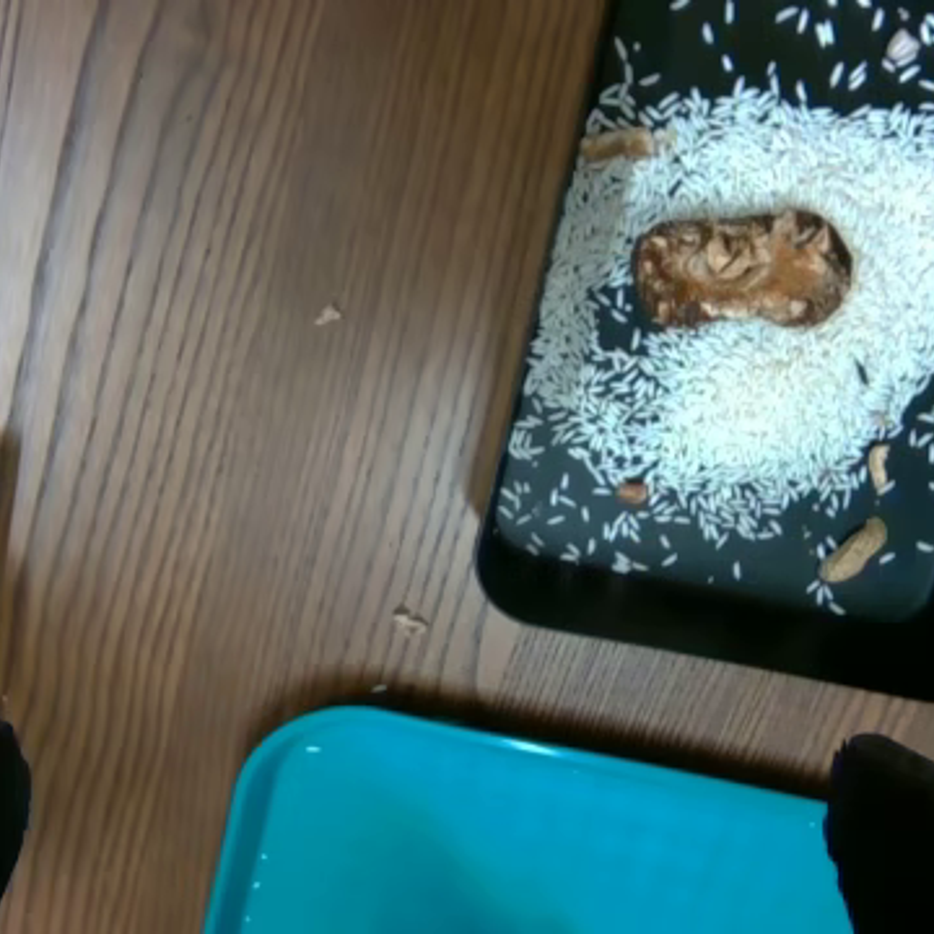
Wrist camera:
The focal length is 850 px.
Operator: Relative to the hand, does the black tray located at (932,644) fall on the left or right?
Robot: Right
Operator: how far is the black tray in front of gripper along the direction its pointing
Robot: 177 millimeters
